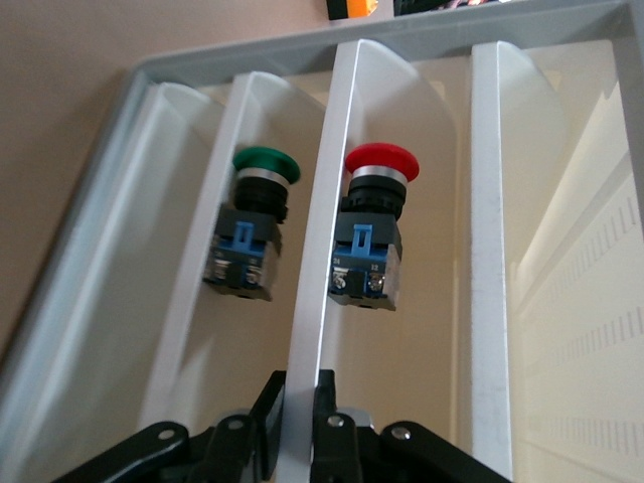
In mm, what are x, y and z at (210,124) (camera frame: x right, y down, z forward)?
(-73, -78, 248)

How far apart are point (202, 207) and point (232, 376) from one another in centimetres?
8.7

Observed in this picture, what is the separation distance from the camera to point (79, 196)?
0.696 feet

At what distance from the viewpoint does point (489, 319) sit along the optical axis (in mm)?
142

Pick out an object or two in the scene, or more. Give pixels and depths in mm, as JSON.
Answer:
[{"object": "red-capped button", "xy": [366, 236], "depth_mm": 163}, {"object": "drawer", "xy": [322, 252], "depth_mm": 162}]

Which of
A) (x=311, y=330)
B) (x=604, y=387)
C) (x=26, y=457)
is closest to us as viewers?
(x=311, y=330)

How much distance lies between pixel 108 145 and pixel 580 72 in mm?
257

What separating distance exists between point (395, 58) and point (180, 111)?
0.135 meters

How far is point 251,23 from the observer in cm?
39.3

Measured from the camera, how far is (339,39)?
0.203 meters

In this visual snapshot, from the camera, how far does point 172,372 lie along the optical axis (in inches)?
6.31

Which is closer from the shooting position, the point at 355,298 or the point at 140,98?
the point at 355,298

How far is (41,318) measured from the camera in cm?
18.5

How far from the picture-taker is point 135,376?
0.665 feet

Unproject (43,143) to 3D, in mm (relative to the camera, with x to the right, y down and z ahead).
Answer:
(-146, -53, 201)

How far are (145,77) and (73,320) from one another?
150 millimetres

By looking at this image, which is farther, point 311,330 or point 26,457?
point 26,457

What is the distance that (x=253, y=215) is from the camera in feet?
0.596
